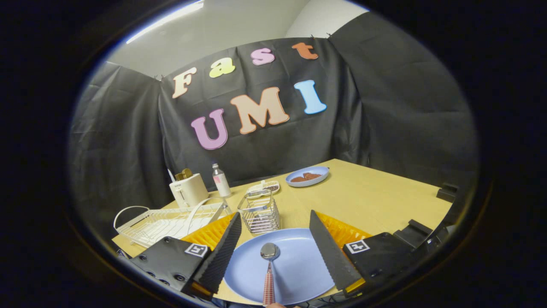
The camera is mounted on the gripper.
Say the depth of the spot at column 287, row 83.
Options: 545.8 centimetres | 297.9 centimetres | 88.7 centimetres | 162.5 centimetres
88.7 centimetres

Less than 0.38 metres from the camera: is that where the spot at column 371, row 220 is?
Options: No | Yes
Yes

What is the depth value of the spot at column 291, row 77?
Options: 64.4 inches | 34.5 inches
34.5 inches

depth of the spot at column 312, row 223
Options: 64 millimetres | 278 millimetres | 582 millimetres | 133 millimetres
133 millimetres

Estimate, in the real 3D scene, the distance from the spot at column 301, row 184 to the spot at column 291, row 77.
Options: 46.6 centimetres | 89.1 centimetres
89.1 centimetres

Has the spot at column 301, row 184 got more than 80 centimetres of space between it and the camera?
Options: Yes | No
No

